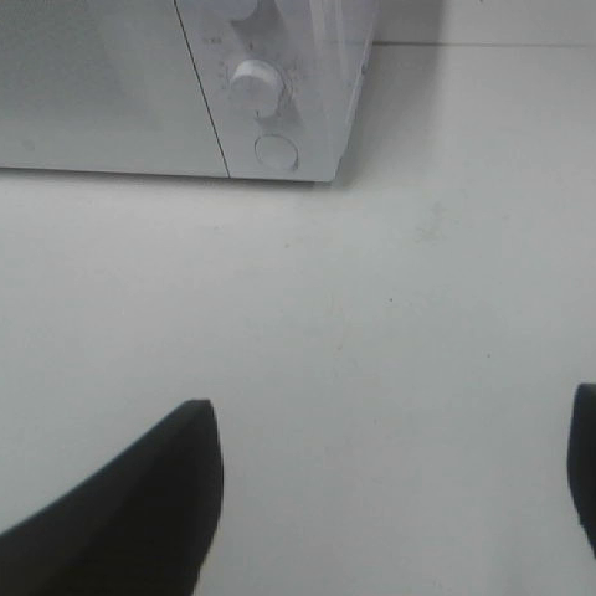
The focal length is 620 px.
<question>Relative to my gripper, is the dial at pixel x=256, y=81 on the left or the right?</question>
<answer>left</answer>
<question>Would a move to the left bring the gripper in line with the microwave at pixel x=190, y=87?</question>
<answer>Yes</answer>
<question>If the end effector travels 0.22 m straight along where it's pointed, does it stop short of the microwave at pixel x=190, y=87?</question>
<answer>Yes</answer>
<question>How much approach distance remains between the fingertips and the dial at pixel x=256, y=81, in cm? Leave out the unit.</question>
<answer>35.8</answer>
